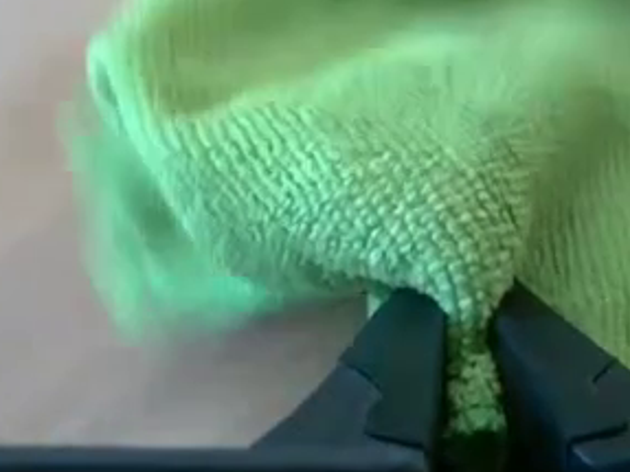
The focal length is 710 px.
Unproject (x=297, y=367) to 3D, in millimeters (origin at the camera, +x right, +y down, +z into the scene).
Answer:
(-4, 36, 200)

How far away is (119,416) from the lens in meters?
0.21

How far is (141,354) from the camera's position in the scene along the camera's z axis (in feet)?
0.68

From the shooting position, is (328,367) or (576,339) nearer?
(576,339)

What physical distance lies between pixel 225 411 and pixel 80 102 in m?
0.10

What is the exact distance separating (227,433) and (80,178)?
8.5 centimetres

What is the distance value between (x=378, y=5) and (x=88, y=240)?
0.11 meters

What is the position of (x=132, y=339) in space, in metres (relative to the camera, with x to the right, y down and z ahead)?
(-0.050, 0.028, 0.208)

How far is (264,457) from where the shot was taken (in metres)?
0.04

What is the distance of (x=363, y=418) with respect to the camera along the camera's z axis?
0.06 metres

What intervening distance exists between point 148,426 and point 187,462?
177 millimetres

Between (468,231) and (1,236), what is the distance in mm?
166

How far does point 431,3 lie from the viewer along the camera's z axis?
19.0cm

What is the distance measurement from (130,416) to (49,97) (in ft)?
0.32

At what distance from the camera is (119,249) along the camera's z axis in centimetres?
20.6

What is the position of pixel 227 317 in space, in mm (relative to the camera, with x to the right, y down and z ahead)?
(-23, 22, 202)

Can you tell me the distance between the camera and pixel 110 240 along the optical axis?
208 millimetres

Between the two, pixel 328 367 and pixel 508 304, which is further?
pixel 328 367

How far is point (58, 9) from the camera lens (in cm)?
22.2

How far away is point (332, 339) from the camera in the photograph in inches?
7.83
